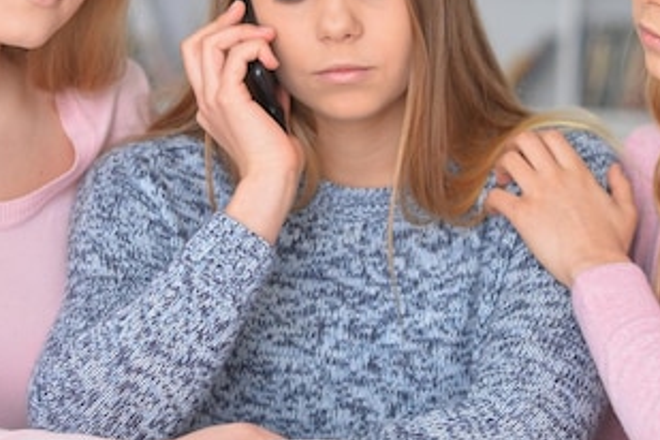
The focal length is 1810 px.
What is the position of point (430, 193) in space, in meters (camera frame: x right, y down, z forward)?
(0.11, -0.03, 1.91)

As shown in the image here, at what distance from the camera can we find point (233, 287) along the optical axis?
67.2 inches

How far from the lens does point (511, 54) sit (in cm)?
500

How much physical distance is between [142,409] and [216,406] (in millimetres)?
184

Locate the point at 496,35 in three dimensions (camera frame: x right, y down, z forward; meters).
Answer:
(0.46, -0.51, 5.02)

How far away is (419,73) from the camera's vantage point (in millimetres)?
1908

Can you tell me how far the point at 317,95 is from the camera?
189 centimetres

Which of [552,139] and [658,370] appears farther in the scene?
[552,139]

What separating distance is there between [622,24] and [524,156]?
10.5ft

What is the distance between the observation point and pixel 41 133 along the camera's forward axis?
206 cm

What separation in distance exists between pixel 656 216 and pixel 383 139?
0.31 m

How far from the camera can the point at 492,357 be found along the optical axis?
5.79 ft

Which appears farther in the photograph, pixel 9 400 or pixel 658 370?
pixel 9 400

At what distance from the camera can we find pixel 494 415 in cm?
168

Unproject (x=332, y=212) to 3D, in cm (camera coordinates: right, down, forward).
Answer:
(0, -1, 195)

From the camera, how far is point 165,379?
1.69m

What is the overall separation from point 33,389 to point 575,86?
3.38 m

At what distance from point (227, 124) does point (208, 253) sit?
0.21 metres

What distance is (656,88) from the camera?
1.90m

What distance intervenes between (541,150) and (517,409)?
31cm

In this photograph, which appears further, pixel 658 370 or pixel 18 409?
pixel 18 409
